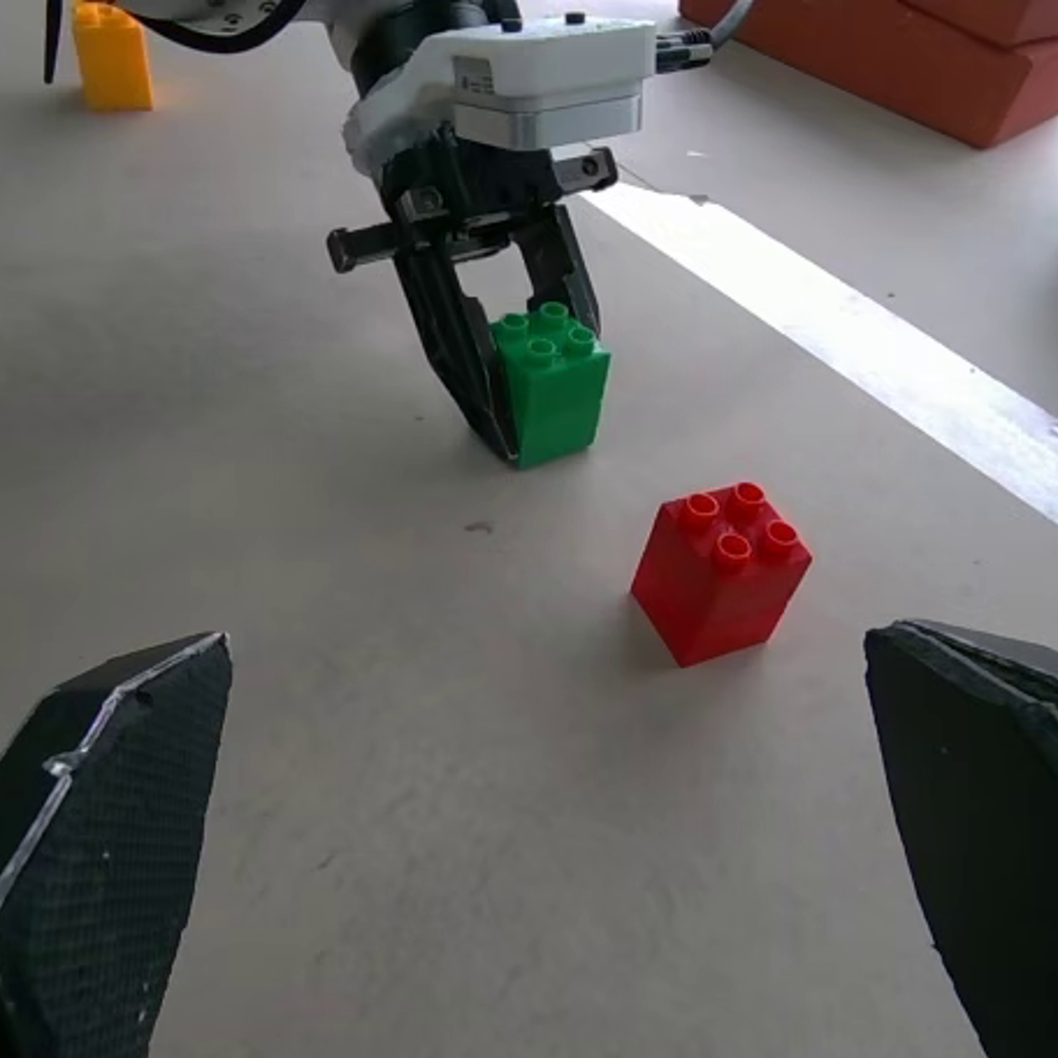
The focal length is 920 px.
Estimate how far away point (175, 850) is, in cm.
8.3
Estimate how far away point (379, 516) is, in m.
0.28
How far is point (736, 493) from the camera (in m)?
0.24
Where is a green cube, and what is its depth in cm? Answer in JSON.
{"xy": [558, 360], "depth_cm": 27.6}
